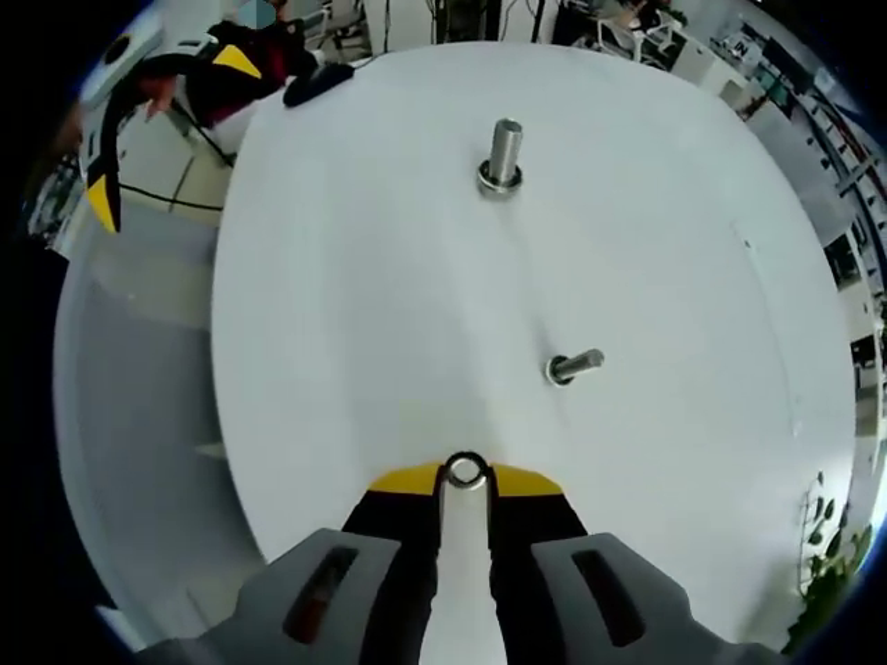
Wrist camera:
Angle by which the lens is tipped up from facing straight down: 14 degrees
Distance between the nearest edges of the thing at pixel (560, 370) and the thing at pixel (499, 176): 4.9 inches
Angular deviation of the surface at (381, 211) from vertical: 90 degrees
